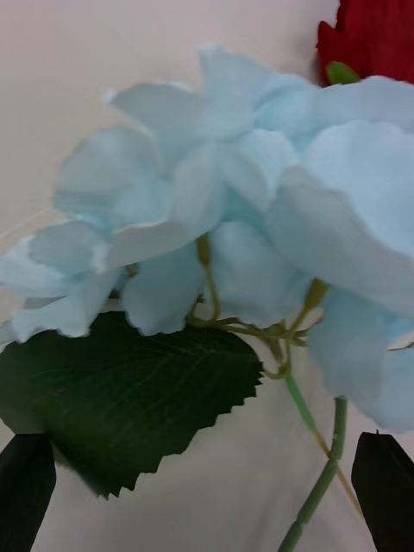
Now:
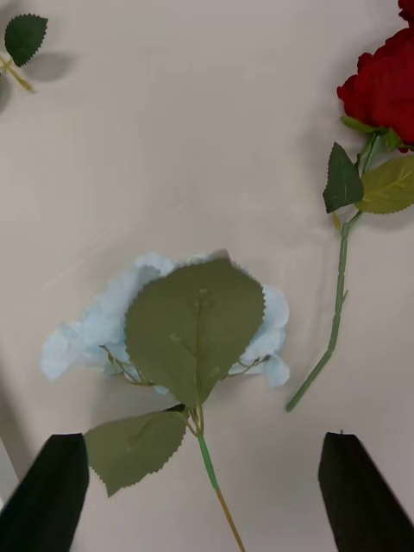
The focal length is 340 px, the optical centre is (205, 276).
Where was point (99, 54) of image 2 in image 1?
out of view
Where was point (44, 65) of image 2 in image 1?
out of view
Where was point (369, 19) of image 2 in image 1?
out of view
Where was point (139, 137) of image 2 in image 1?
out of view
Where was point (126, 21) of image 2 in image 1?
out of view
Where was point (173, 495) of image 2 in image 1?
out of view
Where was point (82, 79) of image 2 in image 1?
out of view
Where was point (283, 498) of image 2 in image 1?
out of view
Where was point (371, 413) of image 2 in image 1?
out of view
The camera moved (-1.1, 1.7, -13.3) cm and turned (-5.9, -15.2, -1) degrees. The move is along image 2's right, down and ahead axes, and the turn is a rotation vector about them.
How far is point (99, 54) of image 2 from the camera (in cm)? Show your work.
In image 1: out of view, so can't triangulate
Estimated depth ≈ 28.6 cm
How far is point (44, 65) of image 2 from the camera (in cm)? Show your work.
In image 1: out of view, so can't triangulate
Estimated depth ≈ 28.2 cm
